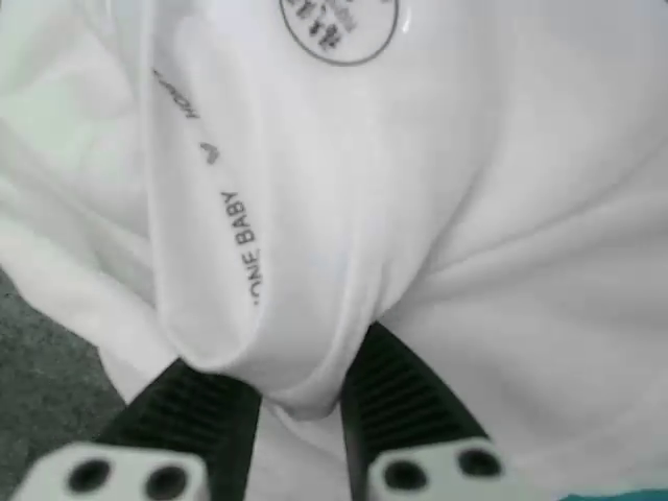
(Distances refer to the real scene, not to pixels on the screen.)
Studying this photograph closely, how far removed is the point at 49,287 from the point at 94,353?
2.13 inches

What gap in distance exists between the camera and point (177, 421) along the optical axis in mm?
90

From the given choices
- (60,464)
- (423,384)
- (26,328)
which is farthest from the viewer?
(26,328)

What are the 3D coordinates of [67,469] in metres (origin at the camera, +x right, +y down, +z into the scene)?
(-0.040, 0.035, 0.073)

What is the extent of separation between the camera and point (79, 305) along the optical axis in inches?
5.78

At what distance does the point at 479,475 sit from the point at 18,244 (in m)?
0.143

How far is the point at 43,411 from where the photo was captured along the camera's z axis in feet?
0.644

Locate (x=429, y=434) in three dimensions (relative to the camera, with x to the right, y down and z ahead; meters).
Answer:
(0.019, 0.035, 0.088)

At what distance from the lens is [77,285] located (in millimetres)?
146

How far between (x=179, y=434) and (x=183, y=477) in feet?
0.049

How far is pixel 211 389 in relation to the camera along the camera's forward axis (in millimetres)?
100

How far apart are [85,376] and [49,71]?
4.59 inches

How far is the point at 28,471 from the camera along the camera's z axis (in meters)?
0.202

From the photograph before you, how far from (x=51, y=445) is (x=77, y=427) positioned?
0.049 ft

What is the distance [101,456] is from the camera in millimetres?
76

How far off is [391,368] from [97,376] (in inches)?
5.54

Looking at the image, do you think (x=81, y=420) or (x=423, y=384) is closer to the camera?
(x=423, y=384)

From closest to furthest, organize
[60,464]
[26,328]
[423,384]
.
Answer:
1. [60,464]
2. [423,384]
3. [26,328]

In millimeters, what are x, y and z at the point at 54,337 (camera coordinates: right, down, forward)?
(-109, 37, 190)

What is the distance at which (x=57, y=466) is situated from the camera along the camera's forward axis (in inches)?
2.91

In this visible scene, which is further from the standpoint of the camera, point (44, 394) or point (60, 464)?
point (44, 394)

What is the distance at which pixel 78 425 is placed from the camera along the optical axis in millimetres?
197
